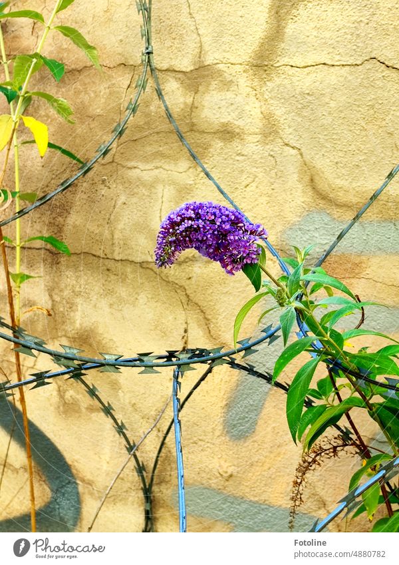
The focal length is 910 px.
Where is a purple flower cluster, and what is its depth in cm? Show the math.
Location: (209, 236)
Edges: (159, 232), (265, 236)
Size in the image = √((265 - 159)² + (236 - 232)²) = 106 px
True size ≈ 13.4 cm
Distance = focal length × true size / size in the image = 910 × 13.4 / 106 = 115.0 cm
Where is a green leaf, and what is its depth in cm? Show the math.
Location: (298, 394)
Edges: (292, 438), (311, 359)
Size in the image = √((311 - 292)² + (438 - 359)²) = 81 px
True size ≈ 10.6 cm
Distance = focal length × true size / size in the image = 910 × 10.6 / 81 = 119.1 cm
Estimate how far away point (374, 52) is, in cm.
150.5
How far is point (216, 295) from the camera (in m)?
1.62
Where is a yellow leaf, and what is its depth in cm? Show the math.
Location: (38, 133)
Edges: (27, 116), (46, 150)
Size in the image = √((46 - 27)² + (150 - 116)²) = 39 px
True size ≈ 6.2 cm
Distance = focal length × true size / size in the image = 910 × 6.2 / 39 = 144.7 cm
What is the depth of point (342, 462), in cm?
157.0
